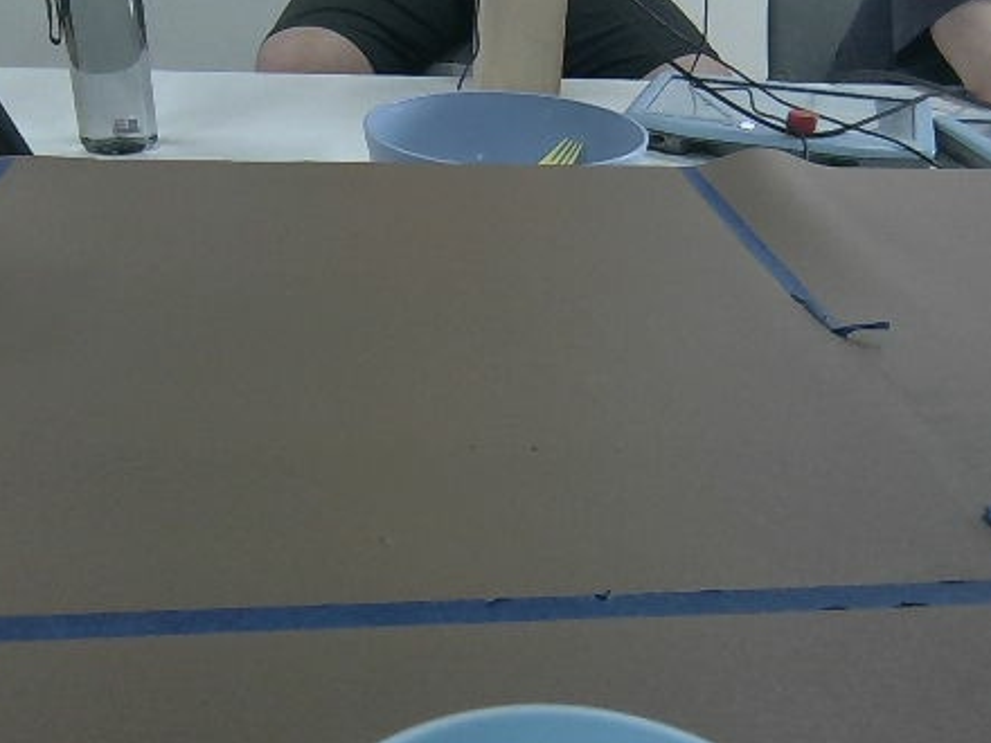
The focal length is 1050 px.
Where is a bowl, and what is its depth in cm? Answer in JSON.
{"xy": [456, 127], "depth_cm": 79.8}
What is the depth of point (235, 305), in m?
0.45
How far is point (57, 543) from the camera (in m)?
0.31
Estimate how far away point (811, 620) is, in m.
0.29
